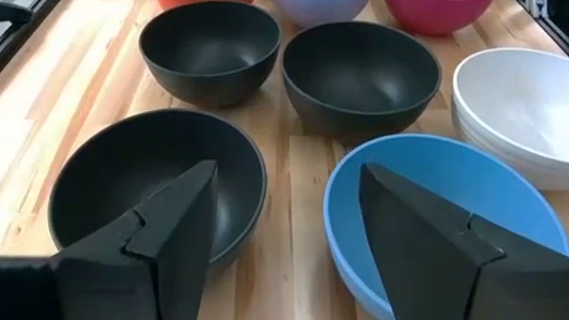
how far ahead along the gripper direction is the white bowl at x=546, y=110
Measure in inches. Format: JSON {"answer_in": 10.7}
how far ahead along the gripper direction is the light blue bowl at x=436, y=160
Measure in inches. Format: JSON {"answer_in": 7.3}
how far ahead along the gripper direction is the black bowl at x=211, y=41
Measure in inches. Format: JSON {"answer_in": 15.5}
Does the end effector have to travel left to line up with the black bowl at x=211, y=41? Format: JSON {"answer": true}
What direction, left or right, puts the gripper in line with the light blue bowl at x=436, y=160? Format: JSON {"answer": "right"}
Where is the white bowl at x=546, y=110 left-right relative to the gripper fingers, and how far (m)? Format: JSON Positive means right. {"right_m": 0.271}
